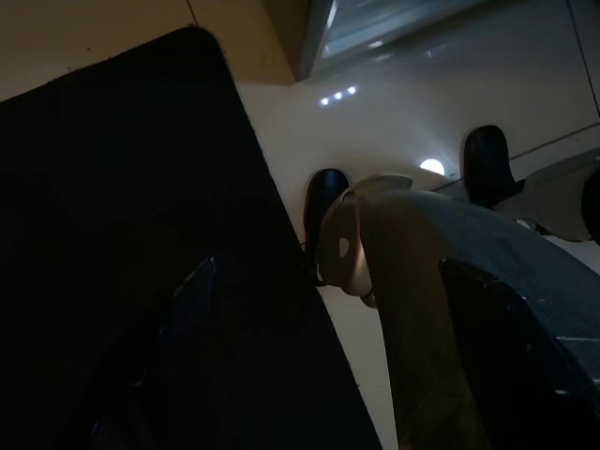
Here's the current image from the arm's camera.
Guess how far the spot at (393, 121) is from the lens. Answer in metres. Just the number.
0.628
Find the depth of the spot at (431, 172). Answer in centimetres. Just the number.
63.9
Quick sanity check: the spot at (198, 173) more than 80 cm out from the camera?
no
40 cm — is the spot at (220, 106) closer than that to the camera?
no
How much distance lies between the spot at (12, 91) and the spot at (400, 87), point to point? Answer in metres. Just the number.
0.616
